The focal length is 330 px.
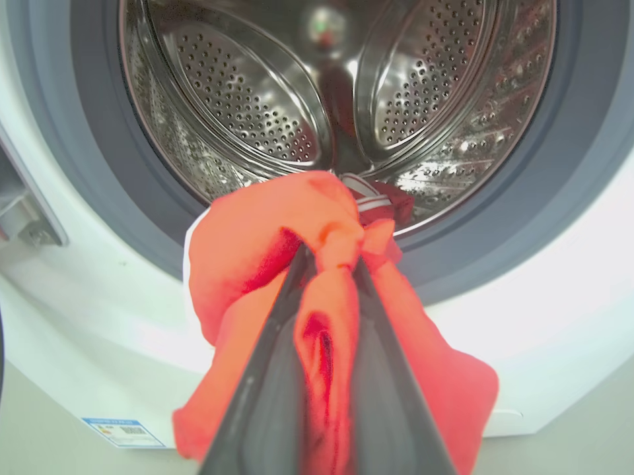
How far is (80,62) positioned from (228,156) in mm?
412

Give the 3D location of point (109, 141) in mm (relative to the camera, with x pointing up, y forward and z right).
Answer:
(59, 201, -127)

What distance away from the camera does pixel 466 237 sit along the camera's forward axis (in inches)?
10.60

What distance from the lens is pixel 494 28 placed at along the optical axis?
462 mm

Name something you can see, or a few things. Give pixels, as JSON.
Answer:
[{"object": "red garment", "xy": [270, 231]}]

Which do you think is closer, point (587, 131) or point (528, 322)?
point (587, 131)

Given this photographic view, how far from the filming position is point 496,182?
26.5 centimetres

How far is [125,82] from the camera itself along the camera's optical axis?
0.238m

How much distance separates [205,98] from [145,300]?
1.328ft

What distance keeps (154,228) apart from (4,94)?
10.5cm

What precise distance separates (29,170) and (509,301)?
0.363m

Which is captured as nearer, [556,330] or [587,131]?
[587,131]

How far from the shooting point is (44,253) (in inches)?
9.33

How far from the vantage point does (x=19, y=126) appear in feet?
0.586

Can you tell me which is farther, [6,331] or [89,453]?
[89,453]

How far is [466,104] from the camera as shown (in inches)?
20.40

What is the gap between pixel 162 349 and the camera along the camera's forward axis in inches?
11.64

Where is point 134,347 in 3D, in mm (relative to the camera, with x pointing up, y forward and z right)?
(-95, 288, -157)
